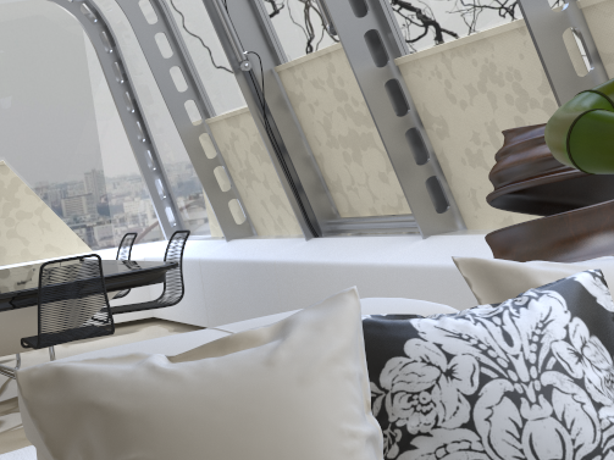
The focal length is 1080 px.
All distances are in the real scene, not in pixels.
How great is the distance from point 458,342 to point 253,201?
6.84m

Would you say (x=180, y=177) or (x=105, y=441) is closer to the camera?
(x=105, y=441)

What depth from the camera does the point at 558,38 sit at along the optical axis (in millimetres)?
4579

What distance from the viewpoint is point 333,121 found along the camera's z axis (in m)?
6.90

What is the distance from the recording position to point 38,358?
349 inches

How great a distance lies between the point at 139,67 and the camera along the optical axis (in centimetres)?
976

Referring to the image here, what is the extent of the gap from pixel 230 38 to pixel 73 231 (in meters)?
4.05

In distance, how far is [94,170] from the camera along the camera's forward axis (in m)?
10.4

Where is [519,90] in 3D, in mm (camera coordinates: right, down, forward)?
(1011, -664, 5172)

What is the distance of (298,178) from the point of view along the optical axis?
7.37 m

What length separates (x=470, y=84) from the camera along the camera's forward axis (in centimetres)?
548

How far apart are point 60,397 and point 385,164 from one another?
4.94 m

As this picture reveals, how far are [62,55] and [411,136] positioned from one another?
493 cm

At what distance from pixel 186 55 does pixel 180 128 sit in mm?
594

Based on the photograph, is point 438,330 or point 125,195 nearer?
point 438,330

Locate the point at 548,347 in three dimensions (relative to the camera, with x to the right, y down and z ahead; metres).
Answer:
(0.41, 0.20, 1.88)

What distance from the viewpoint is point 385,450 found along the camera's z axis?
6.06 feet

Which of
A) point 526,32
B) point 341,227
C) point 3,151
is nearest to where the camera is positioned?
point 526,32

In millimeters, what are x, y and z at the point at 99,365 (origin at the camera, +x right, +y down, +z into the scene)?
(-347, 226, 1811)

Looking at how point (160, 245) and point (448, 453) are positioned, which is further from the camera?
point (160, 245)

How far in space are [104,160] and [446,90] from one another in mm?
5417

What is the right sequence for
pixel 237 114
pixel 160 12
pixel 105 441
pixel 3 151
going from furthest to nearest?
pixel 3 151
pixel 160 12
pixel 237 114
pixel 105 441

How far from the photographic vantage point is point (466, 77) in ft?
18.0
